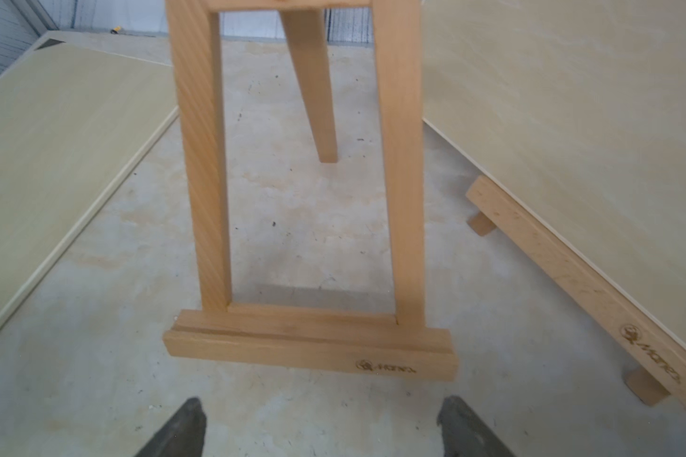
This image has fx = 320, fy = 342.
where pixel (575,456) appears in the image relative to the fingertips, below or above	Below.
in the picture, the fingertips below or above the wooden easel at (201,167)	Below.
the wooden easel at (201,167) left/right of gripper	Left.
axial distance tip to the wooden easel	0.097m.
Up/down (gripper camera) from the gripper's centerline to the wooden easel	Up.
